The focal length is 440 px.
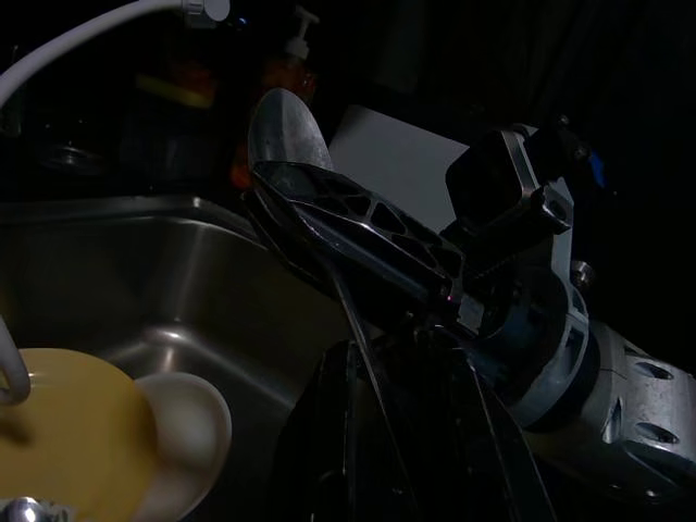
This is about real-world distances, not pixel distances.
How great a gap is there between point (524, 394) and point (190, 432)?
1.262 feet

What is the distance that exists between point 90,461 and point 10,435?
0.217 feet

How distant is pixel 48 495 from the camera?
34.5cm

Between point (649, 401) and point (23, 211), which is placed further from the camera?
point (23, 211)

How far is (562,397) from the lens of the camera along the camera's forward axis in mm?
153

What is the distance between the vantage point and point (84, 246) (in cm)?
44.4

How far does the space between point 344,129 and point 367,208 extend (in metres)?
0.65

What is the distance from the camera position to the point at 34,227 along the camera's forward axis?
0.40 meters

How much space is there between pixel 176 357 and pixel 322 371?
1.713 feet

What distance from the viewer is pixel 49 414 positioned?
1.276ft

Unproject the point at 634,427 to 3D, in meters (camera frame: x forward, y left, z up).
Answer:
(0.155, -0.100, -0.060)

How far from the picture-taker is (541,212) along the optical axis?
140 mm

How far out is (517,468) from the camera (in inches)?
2.71

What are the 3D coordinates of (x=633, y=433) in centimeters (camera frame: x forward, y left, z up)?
(15.4, -9.9, -6.1)

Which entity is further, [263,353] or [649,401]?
[263,353]

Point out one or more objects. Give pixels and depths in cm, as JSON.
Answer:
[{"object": "spoon", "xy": [285, 129], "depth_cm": 16.1}]

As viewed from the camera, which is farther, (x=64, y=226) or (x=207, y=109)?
(x=207, y=109)

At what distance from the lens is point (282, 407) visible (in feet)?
1.82
